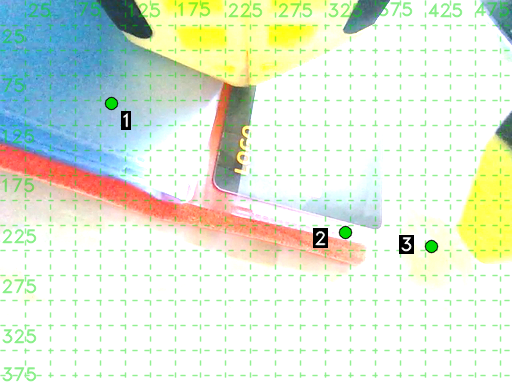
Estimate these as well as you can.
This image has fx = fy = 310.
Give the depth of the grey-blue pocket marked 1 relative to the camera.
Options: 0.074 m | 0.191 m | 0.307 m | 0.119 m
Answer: 0.074 m
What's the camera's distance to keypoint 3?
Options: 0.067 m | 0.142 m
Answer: 0.142 m
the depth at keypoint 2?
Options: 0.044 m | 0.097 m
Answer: 0.097 m
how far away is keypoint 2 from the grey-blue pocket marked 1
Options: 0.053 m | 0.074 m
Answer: 0.074 m
